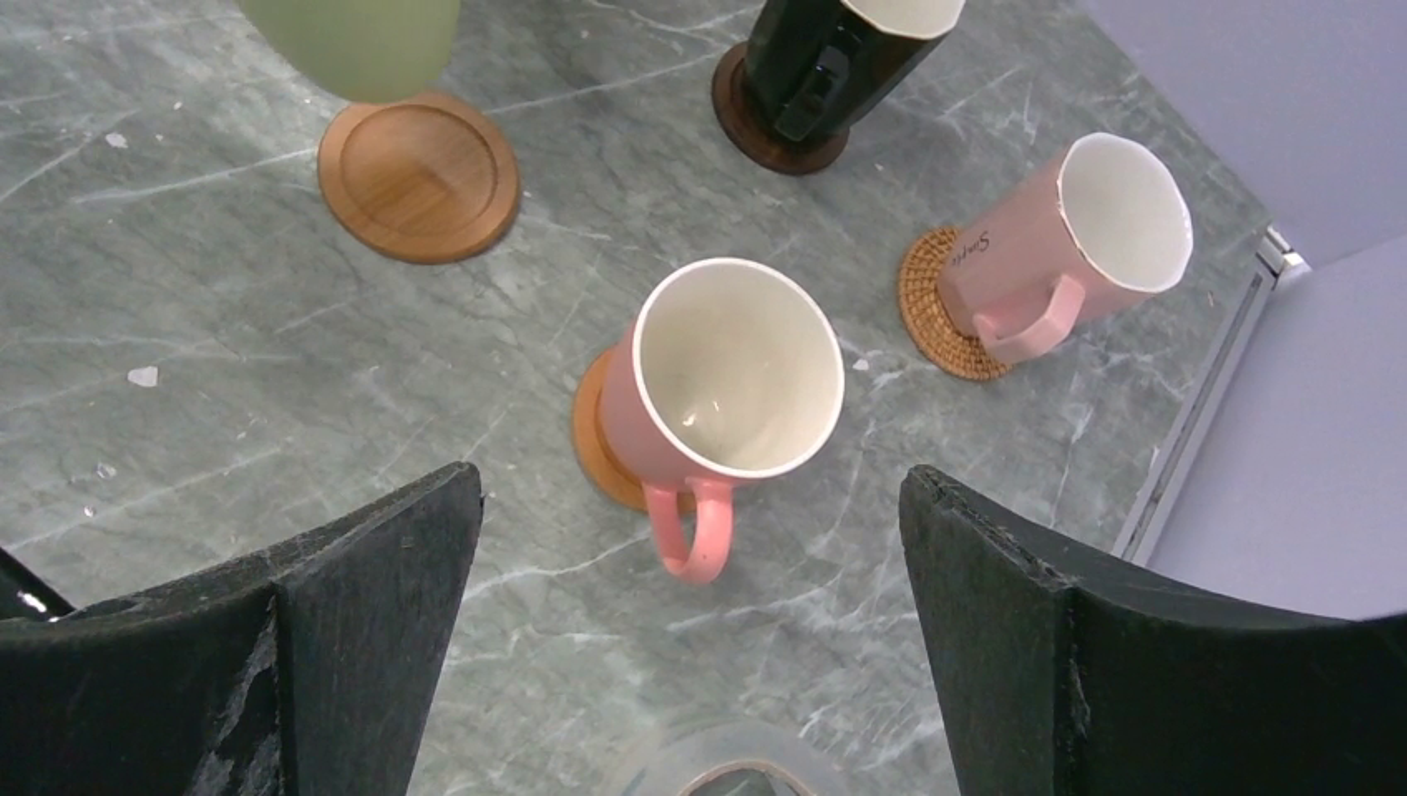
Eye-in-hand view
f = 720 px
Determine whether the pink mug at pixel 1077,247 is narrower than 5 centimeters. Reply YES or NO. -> NO
